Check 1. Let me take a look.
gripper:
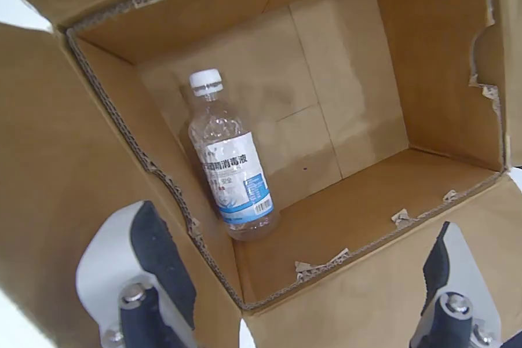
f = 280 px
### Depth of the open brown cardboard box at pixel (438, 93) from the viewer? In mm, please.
Roughly 311 millimeters

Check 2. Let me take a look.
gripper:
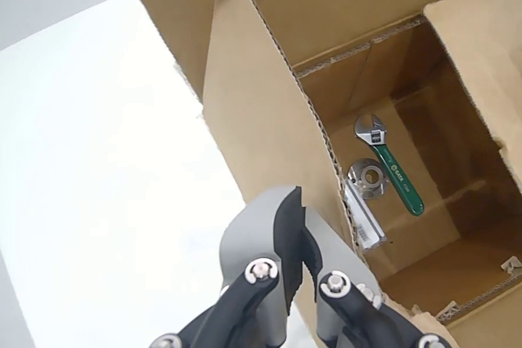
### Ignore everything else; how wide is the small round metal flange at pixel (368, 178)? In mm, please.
Roughly 42 millimeters

